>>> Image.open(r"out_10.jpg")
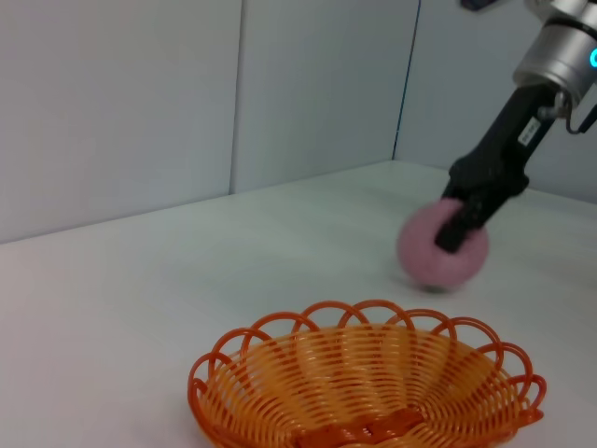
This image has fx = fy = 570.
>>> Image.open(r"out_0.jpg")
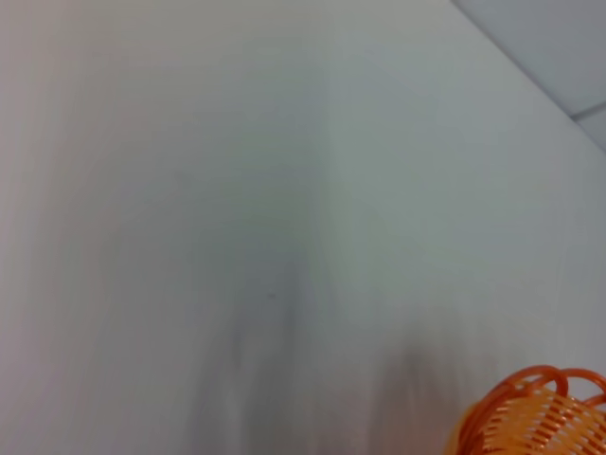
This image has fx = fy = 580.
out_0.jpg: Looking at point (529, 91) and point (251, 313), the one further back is point (529, 91).
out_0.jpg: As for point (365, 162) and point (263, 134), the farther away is point (365, 162).
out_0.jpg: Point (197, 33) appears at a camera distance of 20.8 cm.
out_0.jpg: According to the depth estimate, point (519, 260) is 34.5 cm from the camera.
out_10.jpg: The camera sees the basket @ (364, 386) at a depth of 29.9 cm.
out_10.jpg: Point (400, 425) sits 28.3 cm from the camera.
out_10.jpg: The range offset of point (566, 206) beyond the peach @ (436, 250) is 31.5 cm.
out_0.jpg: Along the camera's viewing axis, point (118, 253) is 15.8 cm out.
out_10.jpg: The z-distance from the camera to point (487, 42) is 81.8 cm.
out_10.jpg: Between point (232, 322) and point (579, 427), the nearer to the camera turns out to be point (579, 427).
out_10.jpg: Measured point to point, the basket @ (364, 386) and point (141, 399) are 11.5 cm apart.
